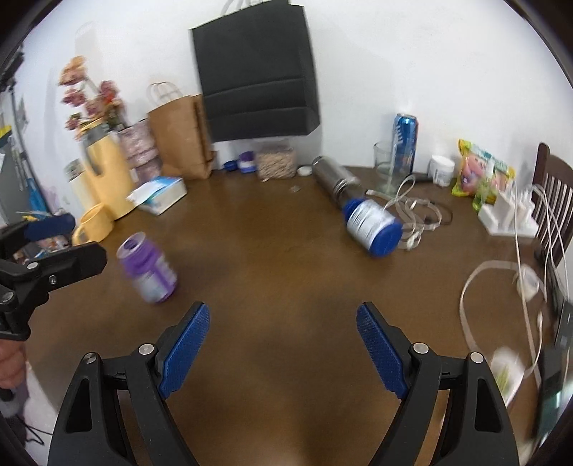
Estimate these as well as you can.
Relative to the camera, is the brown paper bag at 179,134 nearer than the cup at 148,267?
No

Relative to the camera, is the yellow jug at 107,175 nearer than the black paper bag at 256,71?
No

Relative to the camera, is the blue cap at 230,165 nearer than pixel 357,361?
No

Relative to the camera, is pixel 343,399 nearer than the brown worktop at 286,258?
Yes

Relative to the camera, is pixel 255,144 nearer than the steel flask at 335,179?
No

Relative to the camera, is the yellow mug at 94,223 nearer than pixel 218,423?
No

